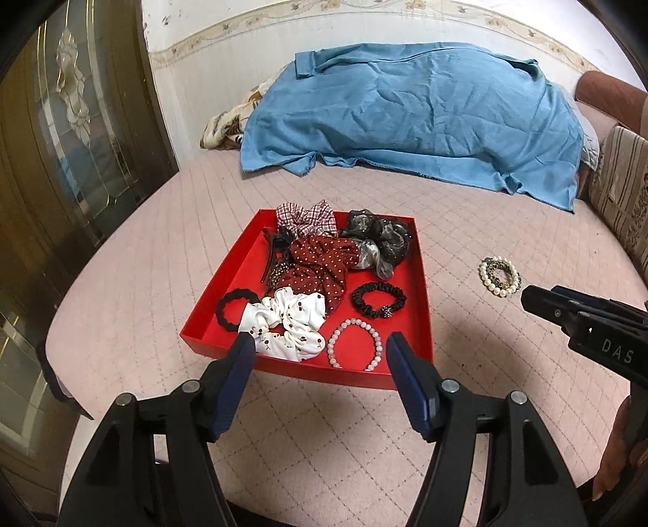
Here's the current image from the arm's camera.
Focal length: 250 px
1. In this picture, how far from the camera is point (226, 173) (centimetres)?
around 59.1 cm
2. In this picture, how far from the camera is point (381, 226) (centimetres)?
around 28.8 cm
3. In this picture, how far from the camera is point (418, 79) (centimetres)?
around 47.0 cm
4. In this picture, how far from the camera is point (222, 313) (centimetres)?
around 26.7 cm
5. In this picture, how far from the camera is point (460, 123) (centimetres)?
around 44.4 cm
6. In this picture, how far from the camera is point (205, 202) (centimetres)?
around 49.7 cm
